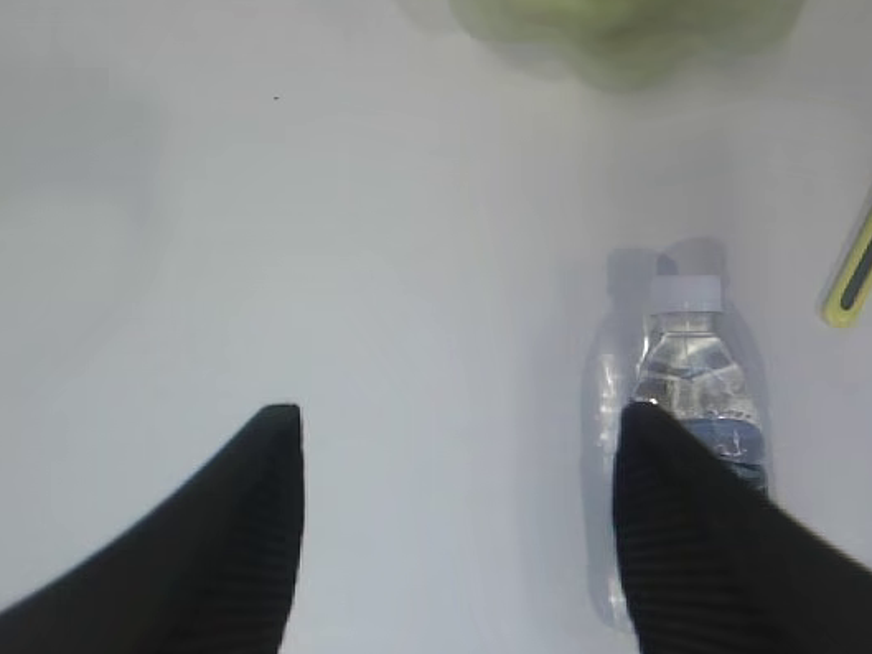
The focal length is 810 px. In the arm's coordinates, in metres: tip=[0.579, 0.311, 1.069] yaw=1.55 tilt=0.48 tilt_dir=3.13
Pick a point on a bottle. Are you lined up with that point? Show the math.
Bottle: pixel (691, 358)
Spot straight below the gripper: (452, 384)
Gap right in the picture ≈ 0.109 m
Gap up in the picture ≈ 0.015 m
Picture right, in the arm's axes = (cos(yaw), sin(yaw)) = (cos(1.55), sin(1.55)) = (0.021, 1.000)
Picture up, in the arm's axes = (-sin(yaw), cos(yaw)) = (-1.000, 0.021)
Move = gap right * picture right + gap up * picture up = 0.109 * (0.021, 1.000) + 0.015 * (-1.000, 0.021) = (-0.013, 0.109) m
Goal = tip + move = (0.579, 0.311) + (-0.013, 0.109) = (0.566, 0.420) m
Distance to move = sqrt((-0.013)^2 + 0.109^2) = 0.110 m
Lined up (within 0.02 m)? 0.110 >= 0.02, so no
